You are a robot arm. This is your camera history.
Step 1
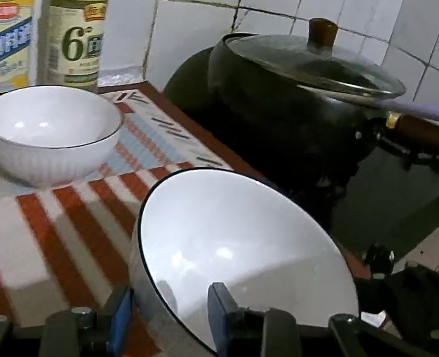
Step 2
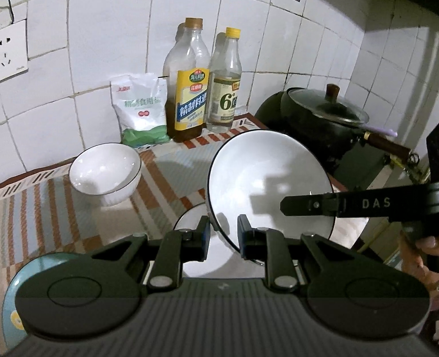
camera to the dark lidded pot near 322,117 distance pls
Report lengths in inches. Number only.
17.6
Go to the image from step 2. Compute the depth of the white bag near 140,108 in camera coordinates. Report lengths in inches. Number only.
14.9
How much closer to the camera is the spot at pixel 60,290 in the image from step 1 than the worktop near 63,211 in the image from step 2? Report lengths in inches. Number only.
1.9
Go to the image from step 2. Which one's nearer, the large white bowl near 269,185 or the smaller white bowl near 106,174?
large white bowl
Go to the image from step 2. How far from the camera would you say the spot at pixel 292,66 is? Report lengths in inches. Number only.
23.4
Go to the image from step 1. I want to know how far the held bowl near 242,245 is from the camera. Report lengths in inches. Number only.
8.6
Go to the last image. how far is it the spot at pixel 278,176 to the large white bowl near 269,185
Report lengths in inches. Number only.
0.5
